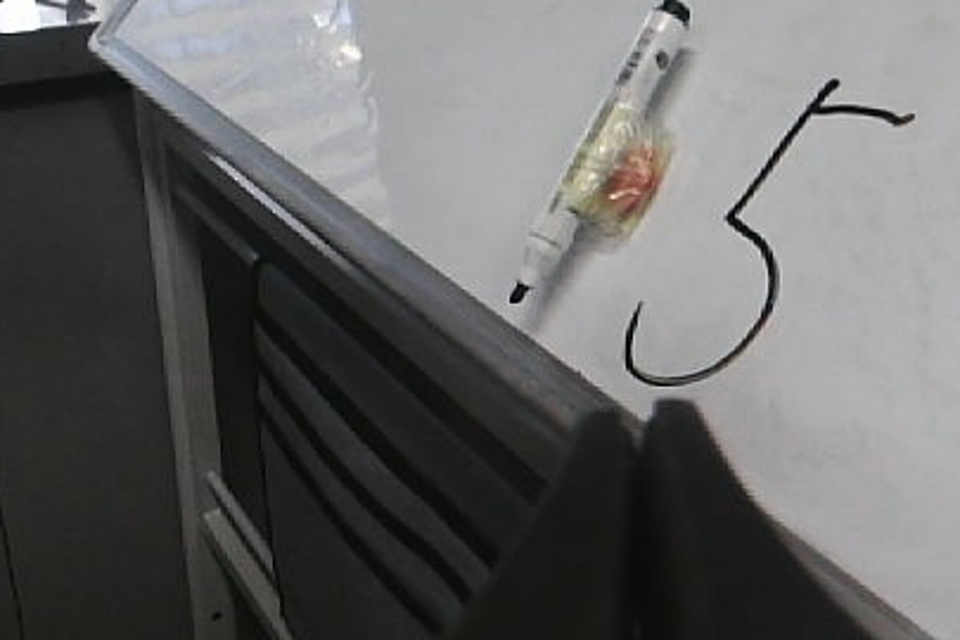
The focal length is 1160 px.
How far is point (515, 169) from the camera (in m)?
0.495
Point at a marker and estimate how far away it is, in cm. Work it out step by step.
Position in the image: (667, 24)
Edge pixels: (516, 302), (679, 2)
Size in the image = sqrt((679 - 516)^2 + (302 - 2)^2) = 341 px
Real size ≈ 13.1 cm
Depth = focal length * real size / size in the image = 1160 * 13.1 / 341 = 44.6 cm
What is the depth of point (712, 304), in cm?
39.6
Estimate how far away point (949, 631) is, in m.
0.297
